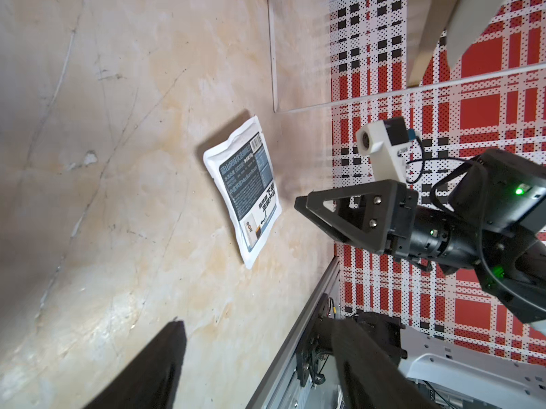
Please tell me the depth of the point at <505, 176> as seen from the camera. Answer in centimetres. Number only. 22.2
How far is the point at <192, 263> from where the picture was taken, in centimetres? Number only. 17.4
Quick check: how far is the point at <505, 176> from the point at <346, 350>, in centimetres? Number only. 24.0
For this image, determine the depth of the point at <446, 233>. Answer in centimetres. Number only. 25.5
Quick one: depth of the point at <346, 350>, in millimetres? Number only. 86
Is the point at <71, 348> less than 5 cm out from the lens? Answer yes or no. No.
